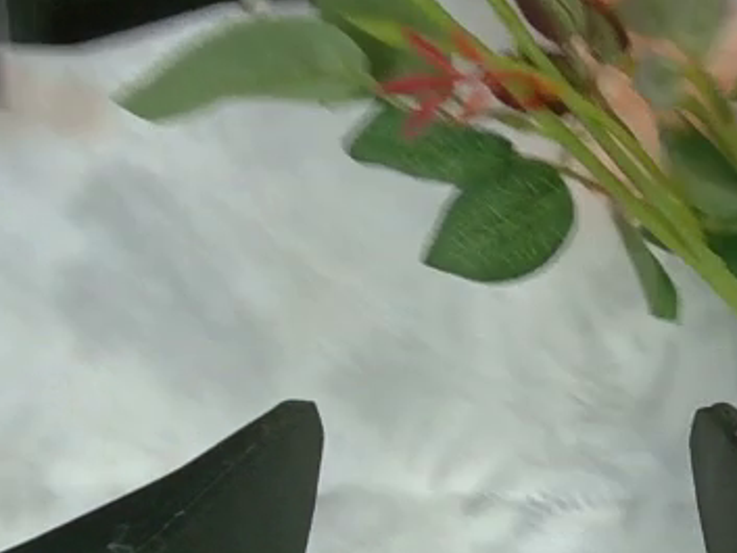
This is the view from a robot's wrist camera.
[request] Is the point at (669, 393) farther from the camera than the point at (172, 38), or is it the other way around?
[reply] The point at (172, 38), by depth.
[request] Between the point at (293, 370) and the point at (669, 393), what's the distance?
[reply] They're about 0.157 m apart.
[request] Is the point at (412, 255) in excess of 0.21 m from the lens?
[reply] Yes.
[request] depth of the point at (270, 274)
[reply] The camera is 0.395 m from the point at (270, 274).
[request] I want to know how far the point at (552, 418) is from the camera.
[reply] 0.349 m or so.
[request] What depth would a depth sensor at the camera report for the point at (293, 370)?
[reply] Its depth is about 0.391 m.
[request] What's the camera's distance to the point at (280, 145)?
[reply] The depth is 0.394 m.
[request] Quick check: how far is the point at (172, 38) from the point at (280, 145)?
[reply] Roughly 0.070 m in a straight line.
